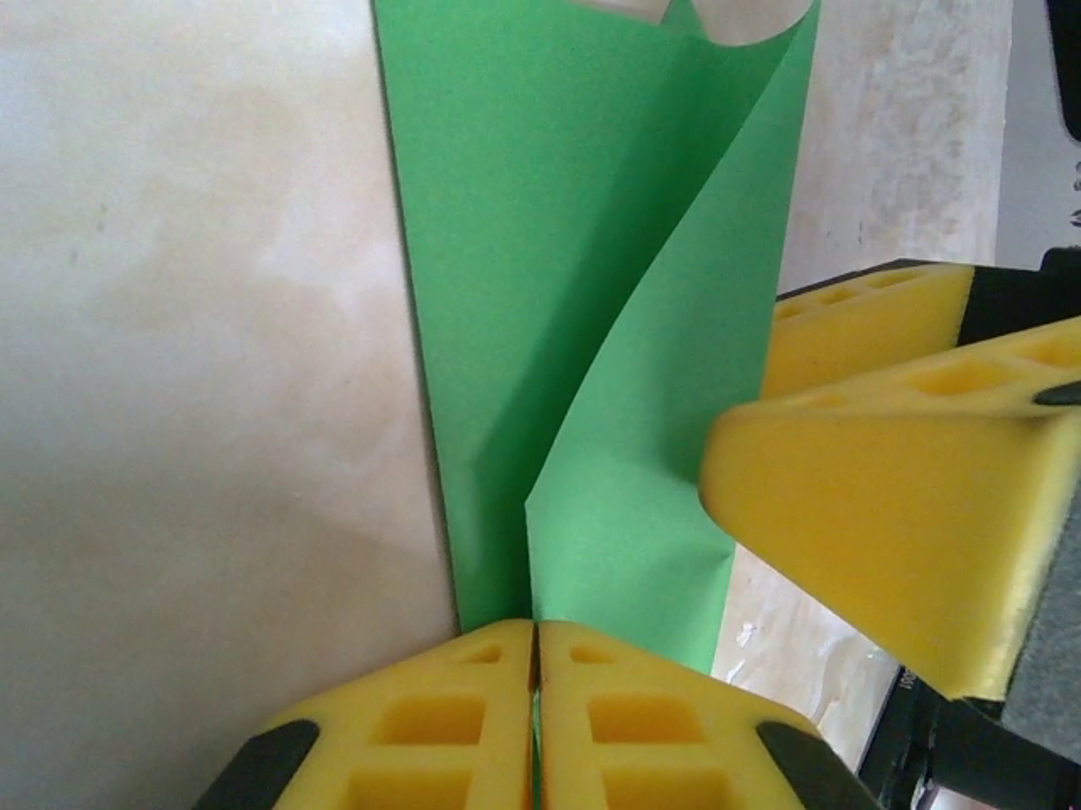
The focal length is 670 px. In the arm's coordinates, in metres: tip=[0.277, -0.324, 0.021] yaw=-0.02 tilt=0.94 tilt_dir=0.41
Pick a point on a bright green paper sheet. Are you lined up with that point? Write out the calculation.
Bright green paper sheet: at (598, 161)
Where the gripper would land, going straight down: (497, 638)
Offset right in the image ≈ 0.014 m
Offset up in the image ≈ 0.070 m
Image right, in the arm's axes = (cos(yaw), sin(yaw)) = (cos(-0.02), sin(-0.02)) = (1.000, -0.020)
Image up, in the arm's axes = (-sin(yaw), cos(yaw)) = (0.020, 1.000)
Move = offset right · image right + offset up · image up = 0.014 · (1.000, -0.020) + 0.070 · (0.020, 1.000) = (0.015, 0.070) m
Target = tip + move = (0.277, -0.324) + (0.015, 0.070) = (0.292, -0.254) m
Distance to move = √(0.015² + 0.070²) = 0.072 m
Lined up (within 0.02 m)? 0.072 ≥ 0.02, so no
